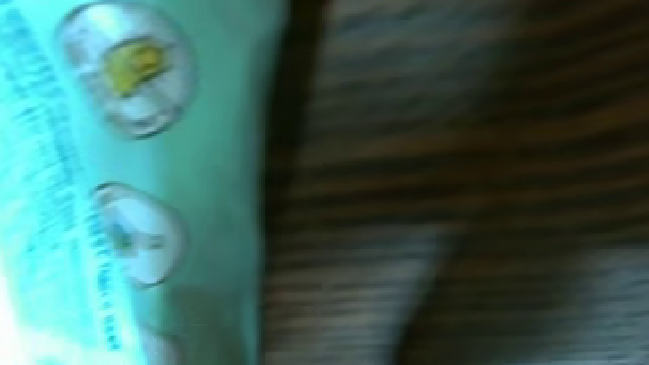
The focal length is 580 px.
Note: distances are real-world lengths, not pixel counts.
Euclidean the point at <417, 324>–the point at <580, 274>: 1.0 inches
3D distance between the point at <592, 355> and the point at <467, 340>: 0.7 inches
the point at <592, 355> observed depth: 3.4 inches
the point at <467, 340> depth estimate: 3.6 inches
